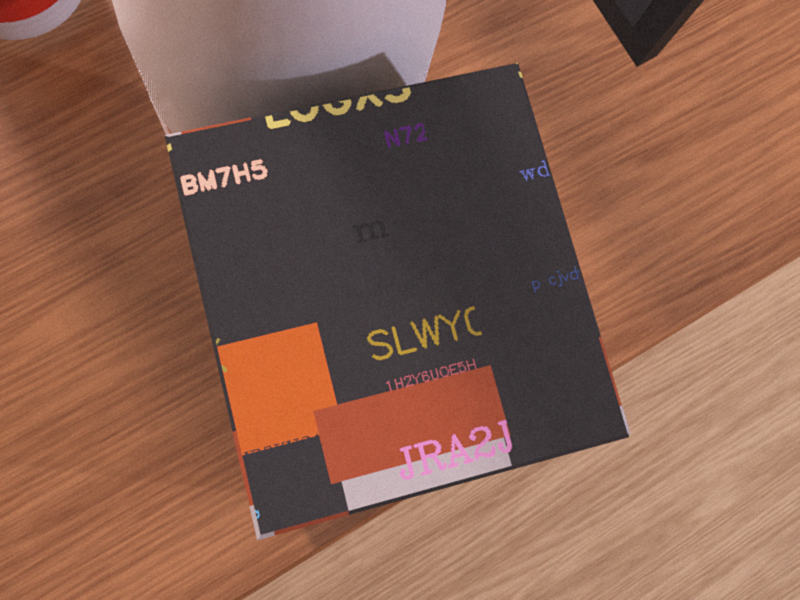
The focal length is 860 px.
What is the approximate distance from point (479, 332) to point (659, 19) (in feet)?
0.457

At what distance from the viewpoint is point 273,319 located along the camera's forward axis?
16.0 centimetres

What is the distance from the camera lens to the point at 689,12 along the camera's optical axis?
247 millimetres

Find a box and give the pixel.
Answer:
(391, 296)

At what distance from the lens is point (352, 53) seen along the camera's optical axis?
0.580 ft

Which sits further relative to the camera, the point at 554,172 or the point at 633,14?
the point at 554,172

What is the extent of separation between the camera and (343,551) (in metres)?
1.178

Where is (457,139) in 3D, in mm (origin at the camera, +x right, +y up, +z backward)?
(11, 32, -170)

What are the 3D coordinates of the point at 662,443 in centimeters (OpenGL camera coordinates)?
(38.0, -20.8, -125.1)

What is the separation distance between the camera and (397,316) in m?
0.162

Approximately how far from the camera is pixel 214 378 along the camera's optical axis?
14.22 inches

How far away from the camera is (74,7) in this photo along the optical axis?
0.384 metres

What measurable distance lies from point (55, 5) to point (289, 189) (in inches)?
10.38

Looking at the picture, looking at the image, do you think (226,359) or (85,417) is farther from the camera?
(85,417)

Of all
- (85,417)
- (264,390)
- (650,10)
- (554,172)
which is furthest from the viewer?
(554,172)

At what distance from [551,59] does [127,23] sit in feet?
0.851

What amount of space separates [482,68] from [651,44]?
146mm

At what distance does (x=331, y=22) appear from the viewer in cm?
16.8
